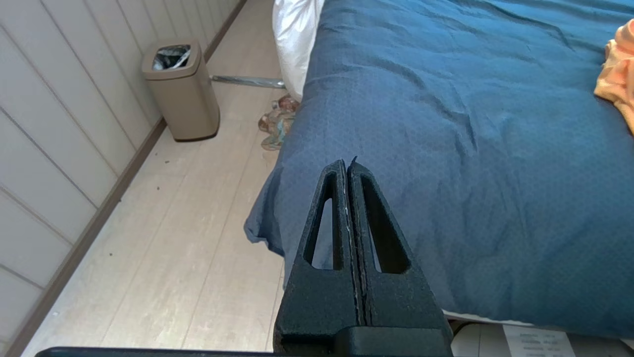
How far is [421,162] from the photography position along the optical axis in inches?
14.39

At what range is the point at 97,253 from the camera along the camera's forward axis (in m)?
1.002

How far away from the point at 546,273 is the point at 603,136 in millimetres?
173

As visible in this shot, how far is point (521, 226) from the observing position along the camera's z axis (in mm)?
359

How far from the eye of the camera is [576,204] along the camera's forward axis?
13.50 inches

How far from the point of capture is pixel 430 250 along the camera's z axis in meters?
0.394

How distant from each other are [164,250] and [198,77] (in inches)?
24.00

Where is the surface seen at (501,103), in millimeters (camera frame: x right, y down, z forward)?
(231, -101, 403)

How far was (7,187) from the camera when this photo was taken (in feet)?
2.535

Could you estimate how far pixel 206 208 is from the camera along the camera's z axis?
108.5 centimetres

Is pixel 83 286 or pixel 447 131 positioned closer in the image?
pixel 447 131

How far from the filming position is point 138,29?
44.73 inches

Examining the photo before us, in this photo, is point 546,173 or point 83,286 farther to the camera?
point 83,286

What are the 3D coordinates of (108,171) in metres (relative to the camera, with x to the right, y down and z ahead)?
(-0.725, -0.041, 1.092)

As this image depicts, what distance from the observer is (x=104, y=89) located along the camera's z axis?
103.2 centimetres

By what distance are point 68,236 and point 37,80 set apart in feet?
1.483

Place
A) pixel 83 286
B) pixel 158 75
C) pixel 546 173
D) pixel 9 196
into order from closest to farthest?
pixel 546 173 → pixel 9 196 → pixel 83 286 → pixel 158 75

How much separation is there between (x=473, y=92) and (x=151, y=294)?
0.961 meters

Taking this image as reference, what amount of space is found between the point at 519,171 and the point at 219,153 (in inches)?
41.91

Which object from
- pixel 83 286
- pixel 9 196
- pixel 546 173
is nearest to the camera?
pixel 546 173

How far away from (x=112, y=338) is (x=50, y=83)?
0.710m

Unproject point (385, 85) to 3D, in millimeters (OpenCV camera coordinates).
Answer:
(88, -130, 423)
